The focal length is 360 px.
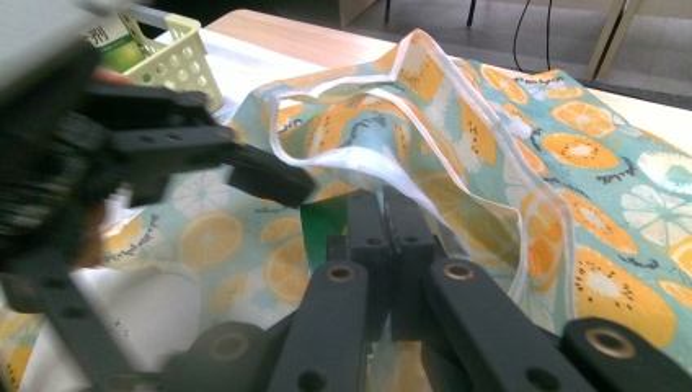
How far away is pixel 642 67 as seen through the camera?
1273 mm

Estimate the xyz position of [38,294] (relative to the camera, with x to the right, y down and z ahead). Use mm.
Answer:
(-79, 26, 91)

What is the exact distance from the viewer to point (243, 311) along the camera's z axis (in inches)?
8.55

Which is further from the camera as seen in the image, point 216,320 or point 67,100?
point 216,320

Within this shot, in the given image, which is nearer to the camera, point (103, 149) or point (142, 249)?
point (103, 149)

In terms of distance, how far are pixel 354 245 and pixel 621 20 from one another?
1.466 m

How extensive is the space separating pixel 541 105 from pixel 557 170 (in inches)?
3.34

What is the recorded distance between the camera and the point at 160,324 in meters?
0.227

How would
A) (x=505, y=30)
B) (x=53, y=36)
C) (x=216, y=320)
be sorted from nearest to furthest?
(x=53, y=36)
(x=216, y=320)
(x=505, y=30)

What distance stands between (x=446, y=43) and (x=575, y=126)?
147.9cm

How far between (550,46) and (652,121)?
4.543 feet

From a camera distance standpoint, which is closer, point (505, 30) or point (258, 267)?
point (258, 267)

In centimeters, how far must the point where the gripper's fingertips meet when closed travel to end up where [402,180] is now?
1.6

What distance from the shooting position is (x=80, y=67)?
11.1 centimetres

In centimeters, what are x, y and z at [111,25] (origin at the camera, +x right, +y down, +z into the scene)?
(-25.4, -18.5, 38.3)

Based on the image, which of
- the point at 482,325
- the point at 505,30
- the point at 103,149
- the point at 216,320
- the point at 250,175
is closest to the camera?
the point at 482,325

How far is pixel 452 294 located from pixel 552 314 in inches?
5.96

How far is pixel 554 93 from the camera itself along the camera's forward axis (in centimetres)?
31.8

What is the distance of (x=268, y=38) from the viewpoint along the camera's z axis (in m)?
0.499

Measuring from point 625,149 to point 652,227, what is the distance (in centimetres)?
7.1

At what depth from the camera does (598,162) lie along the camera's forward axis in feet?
0.830

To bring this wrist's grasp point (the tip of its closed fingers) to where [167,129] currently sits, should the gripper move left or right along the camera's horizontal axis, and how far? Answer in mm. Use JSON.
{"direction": "left", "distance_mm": 79}

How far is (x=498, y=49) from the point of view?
1492 millimetres

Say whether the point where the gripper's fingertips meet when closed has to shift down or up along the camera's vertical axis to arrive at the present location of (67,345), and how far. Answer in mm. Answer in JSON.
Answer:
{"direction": "down", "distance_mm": 30}

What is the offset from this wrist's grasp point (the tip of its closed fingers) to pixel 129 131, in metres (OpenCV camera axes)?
(-0.088, -0.030, 0.018)

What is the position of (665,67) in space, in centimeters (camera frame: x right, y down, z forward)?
(113.6, -45.3, 125.3)

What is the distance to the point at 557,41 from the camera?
4.730 ft
